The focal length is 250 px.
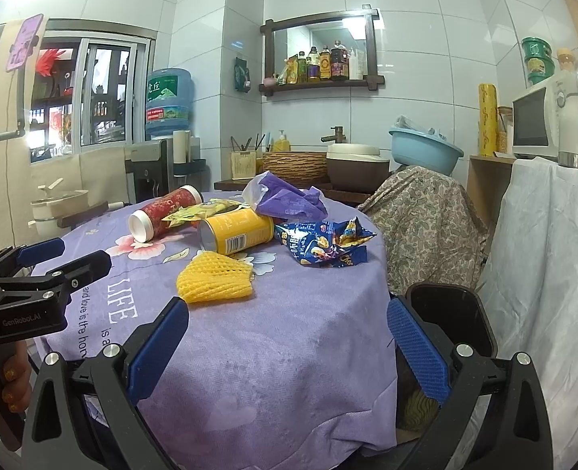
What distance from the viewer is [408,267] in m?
0.885

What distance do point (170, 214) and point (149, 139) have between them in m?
1.188

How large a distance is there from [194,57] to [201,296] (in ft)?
4.844

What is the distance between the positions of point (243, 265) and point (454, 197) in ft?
2.683

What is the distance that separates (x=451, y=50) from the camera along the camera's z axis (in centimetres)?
83.7

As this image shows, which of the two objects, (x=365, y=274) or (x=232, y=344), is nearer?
(x=232, y=344)

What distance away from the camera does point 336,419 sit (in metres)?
0.193

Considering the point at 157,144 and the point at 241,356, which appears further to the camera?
the point at 157,144

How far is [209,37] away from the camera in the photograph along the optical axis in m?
1.021

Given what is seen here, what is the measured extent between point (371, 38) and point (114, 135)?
1.617m

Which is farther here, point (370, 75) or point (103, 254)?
point (370, 75)

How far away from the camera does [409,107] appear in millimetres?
1085

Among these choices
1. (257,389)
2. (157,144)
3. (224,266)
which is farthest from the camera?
(157,144)

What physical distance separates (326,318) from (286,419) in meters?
0.114

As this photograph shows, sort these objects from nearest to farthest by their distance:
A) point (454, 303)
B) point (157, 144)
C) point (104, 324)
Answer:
1. point (104, 324)
2. point (454, 303)
3. point (157, 144)

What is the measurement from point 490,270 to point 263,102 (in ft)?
4.996

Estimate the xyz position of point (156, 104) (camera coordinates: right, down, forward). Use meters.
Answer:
(-0.694, -0.680, 1.027)

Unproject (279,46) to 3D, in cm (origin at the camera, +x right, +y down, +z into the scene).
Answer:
(-5.9, -123.5, 128.2)

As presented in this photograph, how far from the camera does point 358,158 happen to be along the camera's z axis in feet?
2.803

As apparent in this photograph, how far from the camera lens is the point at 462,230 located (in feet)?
2.524

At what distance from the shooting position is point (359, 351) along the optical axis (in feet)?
0.802

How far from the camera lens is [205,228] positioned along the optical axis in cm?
36.6

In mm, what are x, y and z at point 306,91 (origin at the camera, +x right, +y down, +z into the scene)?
(109, -860, 1305)
